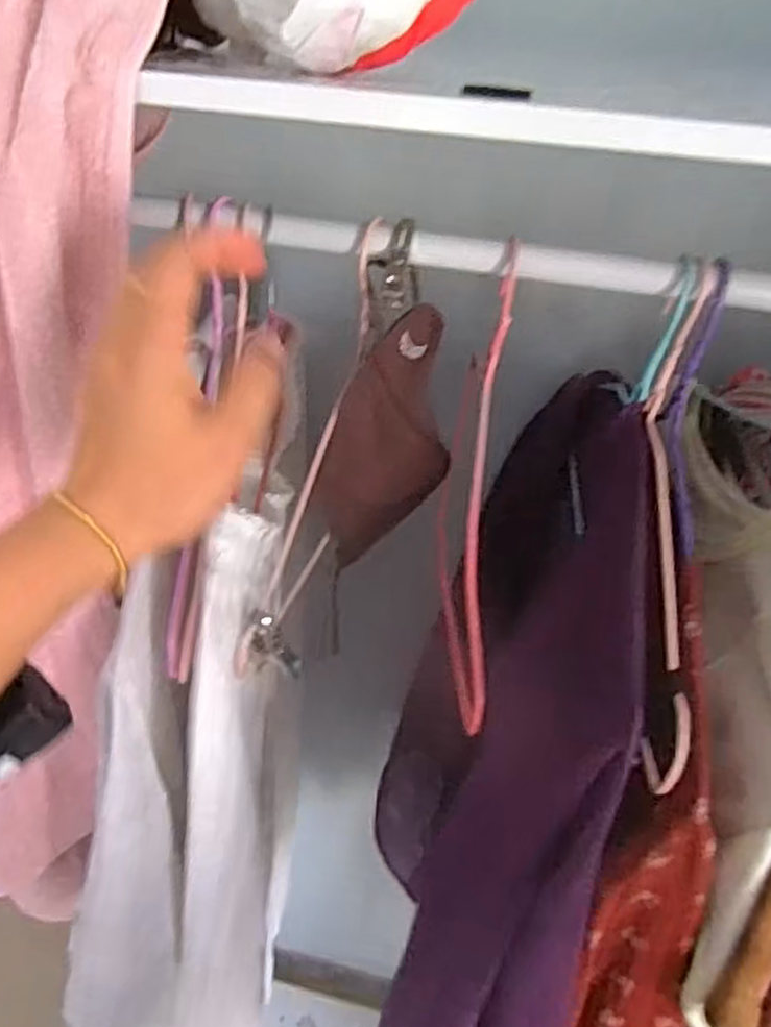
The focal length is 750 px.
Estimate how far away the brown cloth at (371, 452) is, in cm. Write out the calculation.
Edges: (432, 306), (341, 569)
Real size ≈ 19.4 cm
Size in pixels = √((432 − 341)² + (569 − 306)²) = 278 px
Distance = focal length × real size ÷ size in pixels = 750 × 19.4 ÷ 278 = 52.3 cm
